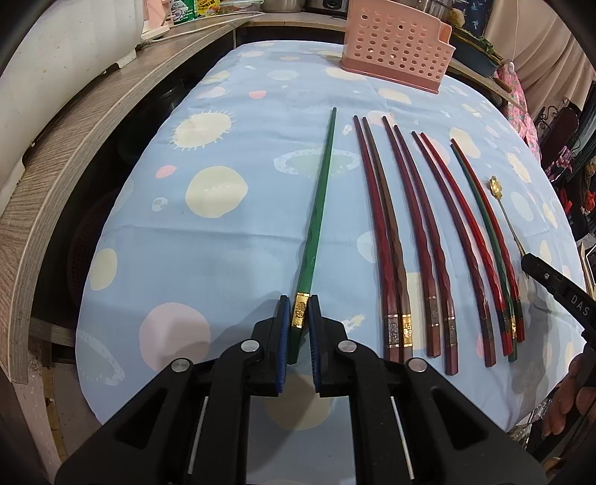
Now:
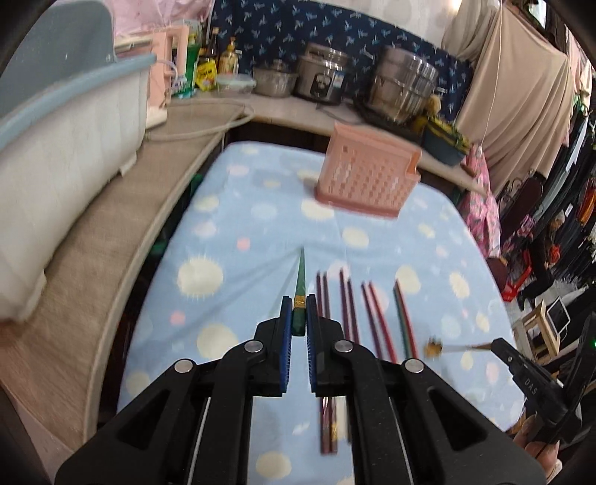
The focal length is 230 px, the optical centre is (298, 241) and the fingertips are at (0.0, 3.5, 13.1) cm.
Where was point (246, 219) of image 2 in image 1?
[261, 80]
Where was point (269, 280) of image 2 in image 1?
[292, 120]
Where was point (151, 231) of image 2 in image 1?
[141, 83]
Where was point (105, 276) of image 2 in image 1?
[81, 130]
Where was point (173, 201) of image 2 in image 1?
[173, 63]
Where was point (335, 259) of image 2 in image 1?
[374, 110]
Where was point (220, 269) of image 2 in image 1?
[228, 117]
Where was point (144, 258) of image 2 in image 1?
[130, 107]
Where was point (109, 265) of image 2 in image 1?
[88, 121]
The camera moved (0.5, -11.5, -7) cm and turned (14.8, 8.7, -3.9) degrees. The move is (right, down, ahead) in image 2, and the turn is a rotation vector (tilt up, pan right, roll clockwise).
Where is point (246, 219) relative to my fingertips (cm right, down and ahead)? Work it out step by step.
In image 1: (261, 80)
Lens distortion: too large to triangulate
Depth ~ 35.8 cm
Right of the camera ~ -8.3 cm
Down from the camera ~ -3.5 cm
From the fingertips = (right, down, depth) - fingertips = (-8.3, -3.5, 35.8) - (0.0, 3.5, 13.1) = (-8.3, -7.0, 22.7) cm
Between the fingers? no
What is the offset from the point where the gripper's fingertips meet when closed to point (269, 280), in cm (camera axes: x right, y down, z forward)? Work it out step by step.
In image 1: (292, 120)
Lens distortion: too large to triangulate
Depth ~ 29.5 cm
Right of the camera = (x - centre x) * depth / focal length = (269 - 298) * 29.5 / 230 = -3.7 cm
Down from the camera = (y - centre y) * depth / focal length = (280 - 241) * 29.5 / 230 = 5.0 cm
From the fingertips = (right, down, depth) - fingertips = (-3.7, 5.0, 29.5) - (0.0, 3.5, 13.1) = (-3.7, 1.5, 16.4) cm
Between the fingers? no
